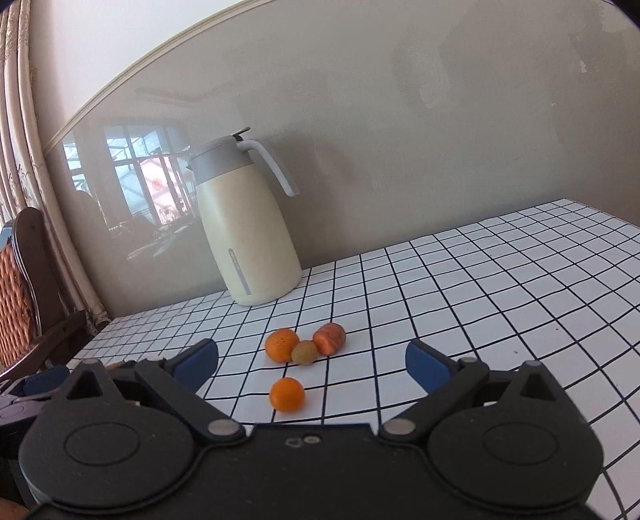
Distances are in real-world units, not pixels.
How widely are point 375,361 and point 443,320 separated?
8.7 cm

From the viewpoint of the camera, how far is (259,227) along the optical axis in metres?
0.440

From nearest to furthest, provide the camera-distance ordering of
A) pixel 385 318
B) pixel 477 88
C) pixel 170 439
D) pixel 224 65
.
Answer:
pixel 170 439 → pixel 385 318 → pixel 477 88 → pixel 224 65

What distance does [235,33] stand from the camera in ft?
1.399

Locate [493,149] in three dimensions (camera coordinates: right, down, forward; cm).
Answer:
(34.2, -23.5, 46.0)

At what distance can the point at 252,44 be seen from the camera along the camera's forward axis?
43.5 cm

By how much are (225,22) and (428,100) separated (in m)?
0.425

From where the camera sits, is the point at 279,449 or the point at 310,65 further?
the point at 310,65

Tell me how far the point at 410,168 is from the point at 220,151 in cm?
32.7

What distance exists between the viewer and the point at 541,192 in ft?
1.547

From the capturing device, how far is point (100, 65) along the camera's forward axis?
0.462 meters

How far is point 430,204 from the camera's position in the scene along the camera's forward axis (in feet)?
1.692

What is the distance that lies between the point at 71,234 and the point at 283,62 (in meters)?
0.713

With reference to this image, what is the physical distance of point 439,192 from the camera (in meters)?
0.506

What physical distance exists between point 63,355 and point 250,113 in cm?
72.4

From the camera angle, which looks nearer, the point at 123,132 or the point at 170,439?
the point at 170,439

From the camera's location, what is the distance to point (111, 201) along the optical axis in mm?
585

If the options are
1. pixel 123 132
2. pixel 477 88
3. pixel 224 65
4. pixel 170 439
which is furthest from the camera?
pixel 123 132

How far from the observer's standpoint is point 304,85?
0.462 meters

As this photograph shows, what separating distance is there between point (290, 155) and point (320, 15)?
11.52 inches

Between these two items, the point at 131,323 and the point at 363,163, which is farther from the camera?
the point at 131,323

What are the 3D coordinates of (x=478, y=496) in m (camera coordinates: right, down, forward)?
(0.028, 0.038, 0.034)

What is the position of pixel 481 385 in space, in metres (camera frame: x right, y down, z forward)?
(0.049, 0.033, 0.073)
